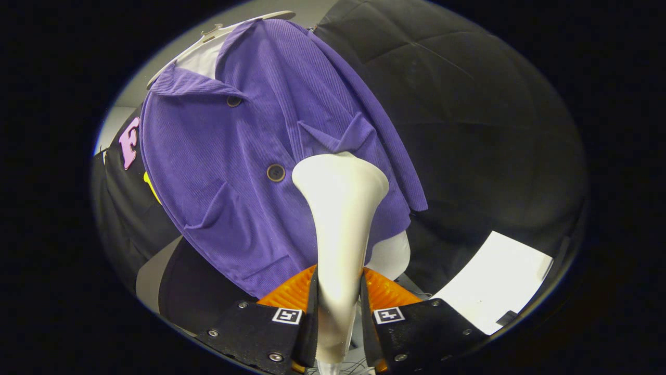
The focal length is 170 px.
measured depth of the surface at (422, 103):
48.5 cm
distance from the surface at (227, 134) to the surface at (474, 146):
65.7 cm
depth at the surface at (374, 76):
55.8 cm
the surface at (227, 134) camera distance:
14.3 cm
